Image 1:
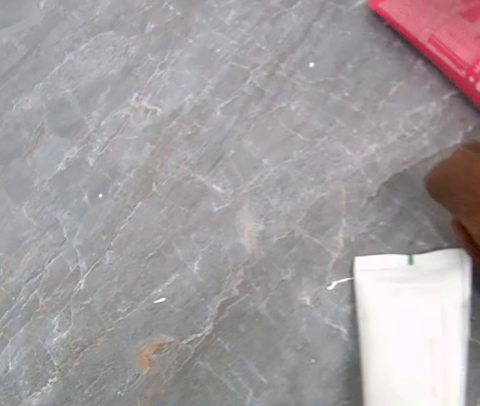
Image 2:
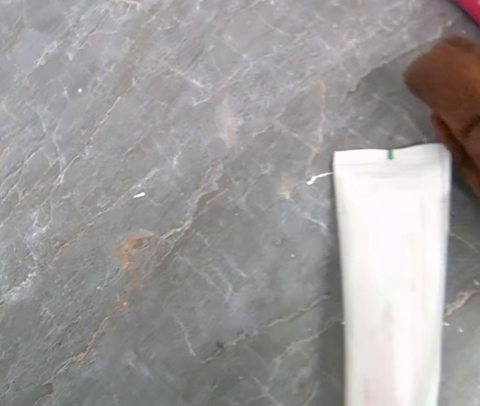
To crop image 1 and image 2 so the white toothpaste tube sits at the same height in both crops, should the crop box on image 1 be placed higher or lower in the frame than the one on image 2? Lower.
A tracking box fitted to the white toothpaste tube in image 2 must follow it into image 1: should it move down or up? Down.
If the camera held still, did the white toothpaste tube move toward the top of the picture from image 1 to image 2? Yes.
